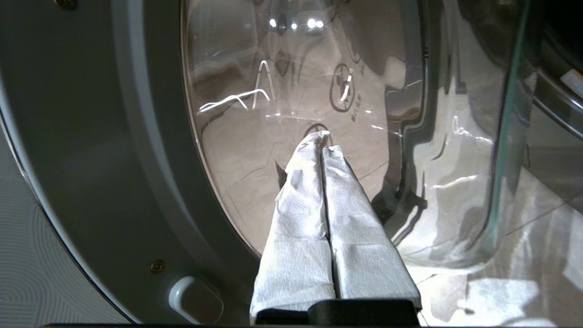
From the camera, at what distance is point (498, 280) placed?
62.2 centimetres

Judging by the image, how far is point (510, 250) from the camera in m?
0.63

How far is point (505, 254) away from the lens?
2.077ft

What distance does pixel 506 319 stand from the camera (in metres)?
0.59

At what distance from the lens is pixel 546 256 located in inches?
23.32

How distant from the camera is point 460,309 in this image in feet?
2.08

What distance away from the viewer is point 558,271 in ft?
1.88

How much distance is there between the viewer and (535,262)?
59.9cm
